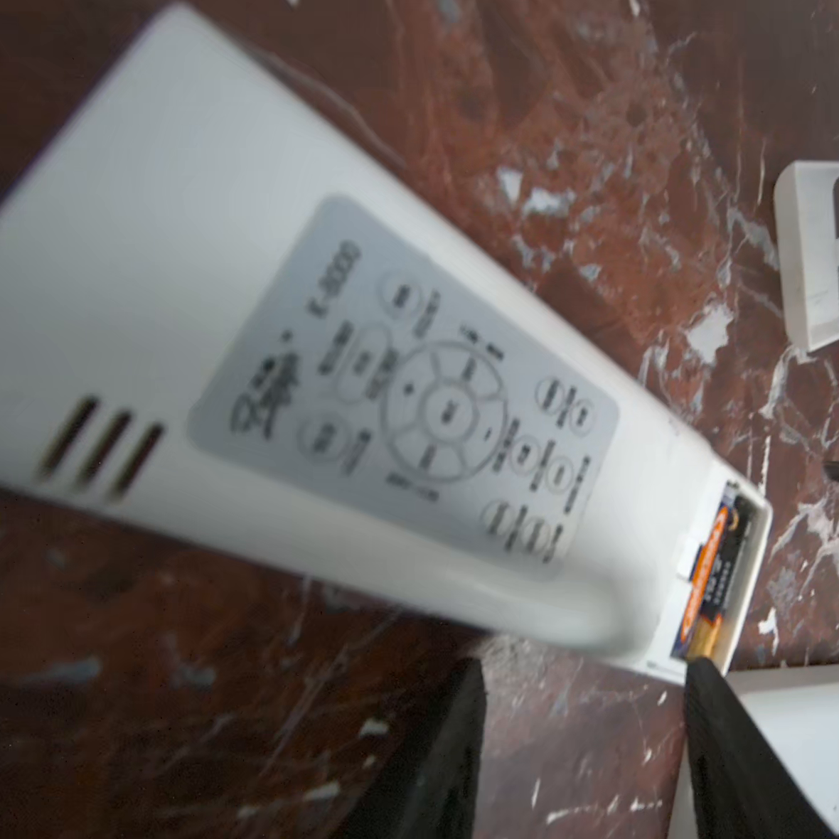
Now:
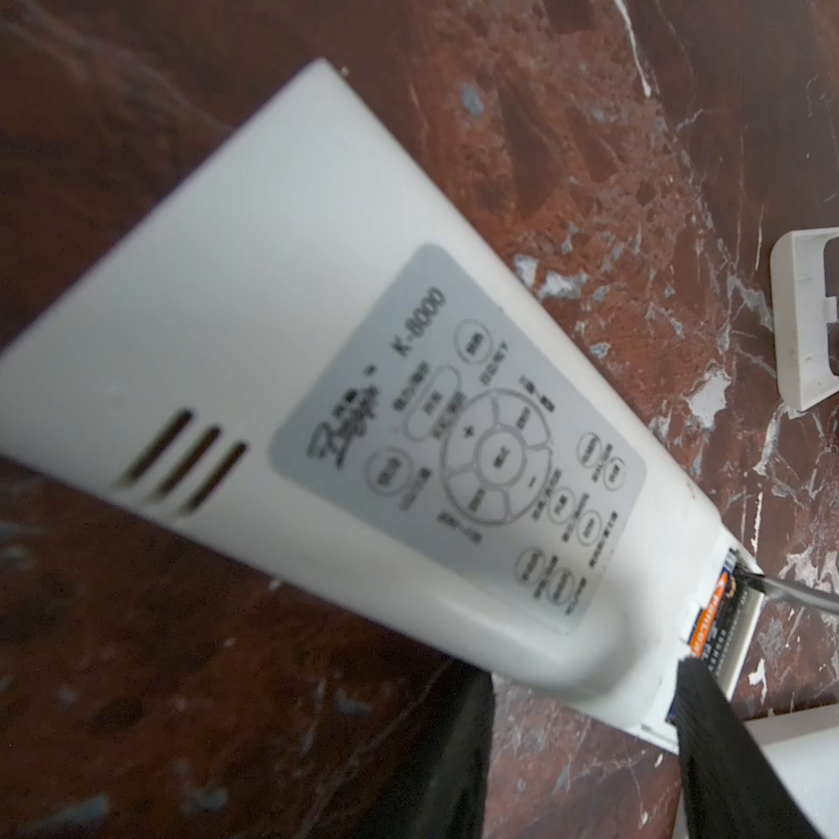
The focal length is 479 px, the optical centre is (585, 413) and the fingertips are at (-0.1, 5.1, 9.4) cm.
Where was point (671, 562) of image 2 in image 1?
[658, 500]
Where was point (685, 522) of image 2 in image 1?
[670, 460]
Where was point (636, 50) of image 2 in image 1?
out of view
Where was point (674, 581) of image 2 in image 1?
[664, 520]
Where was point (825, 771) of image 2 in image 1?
out of view
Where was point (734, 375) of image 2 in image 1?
[737, 311]
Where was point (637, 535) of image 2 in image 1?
[615, 476]
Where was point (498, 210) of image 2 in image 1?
[479, 120]
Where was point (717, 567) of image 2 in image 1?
[714, 502]
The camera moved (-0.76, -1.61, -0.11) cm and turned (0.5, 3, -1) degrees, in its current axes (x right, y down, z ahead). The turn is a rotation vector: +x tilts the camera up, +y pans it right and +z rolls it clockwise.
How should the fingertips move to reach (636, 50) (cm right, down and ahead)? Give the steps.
Same point in image 1: out of view, so can't triangulate
Estimated depth: about 11.6 cm
Right of the camera: about 1.2 cm
Down from the camera: about -8.2 cm
From the fingertips = (right, down, depth) - fingertips = (1.2, -8.2, 11.6) - (-0.1, 5.1, 9.4) = (1.3, -13.3, 2.2) cm
Would the fingertips close on that exact spot? no
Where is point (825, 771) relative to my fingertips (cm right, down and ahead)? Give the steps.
Same point in image 1: out of view, so can't triangulate
Estimated depth: about 17.3 cm
Right of the camera: about 8.7 cm
Down from the camera: about 12.1 cm
From the fingertips = (right, down, depth) - fingertips = (8.7, 12.1, 17.3) - (-0.1, 5.1, 9.4) = (8.8, 7.0, 7.9) cm
Would the fingertips close on that exact spot? no
